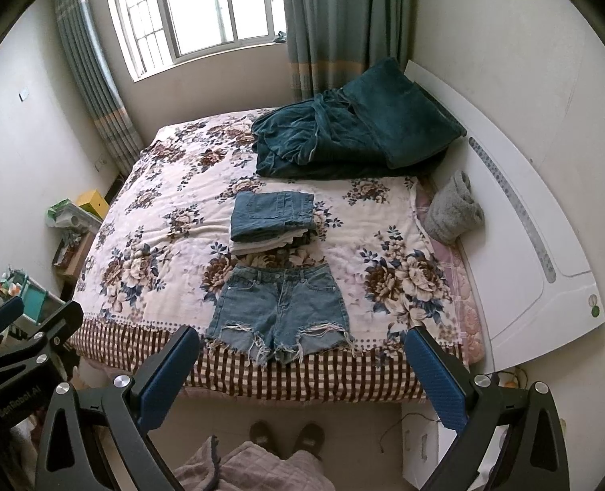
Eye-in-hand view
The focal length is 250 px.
Looking at this photo, what's the depth of the surface at (x=419, y=122)? Use centimeters. Roughly is fine. Leave out the unit. -> 89
Looking at this photo, what's the depth of the surface at (x=263, y=203)? Use centimeters. Roughly is fine. Leave out the unit. -> 88
Looking at this photo, what's the depth of the surface at (x=113, y=151)? Use centimeters. Roughly is fine. Leave out the unit. -> 177
Looking at this photo, what's the depth of the surface at (x=409, y=451)? Use centimeters. Roughly is fine. Leave out the unit. -> 72
Looking at this photo, what's the depth of the surface at (x=206, y=283)? Use centimeters. Roughly is fine. Leave out the unit. -> 82
Looking at this photo, what's the depth of the surface at (x=170, y=181)? Use centimeters. Roughly is fine. Leave out the unit. -> 118
Find the distance between the surface at (x=152, y=334) and the camera. Use centimeters. Roughly is fine. Leave out the unit. -> 70
How far does the surface at (x=113, y=151) sit from the surface at (x=263, y=203)? Use centimeters. Roughly is fine. Leave out the unit. -> 209
